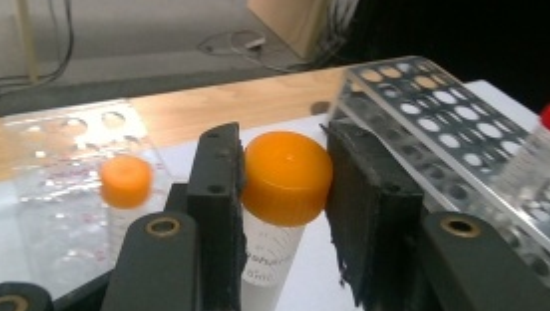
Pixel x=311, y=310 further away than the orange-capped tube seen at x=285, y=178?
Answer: yes
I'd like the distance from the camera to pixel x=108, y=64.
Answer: 1.64 m
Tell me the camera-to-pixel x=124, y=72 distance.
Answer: 1.63 m
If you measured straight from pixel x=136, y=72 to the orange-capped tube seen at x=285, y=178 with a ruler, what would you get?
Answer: 1.68 m
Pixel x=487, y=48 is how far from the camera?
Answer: 1.21 m
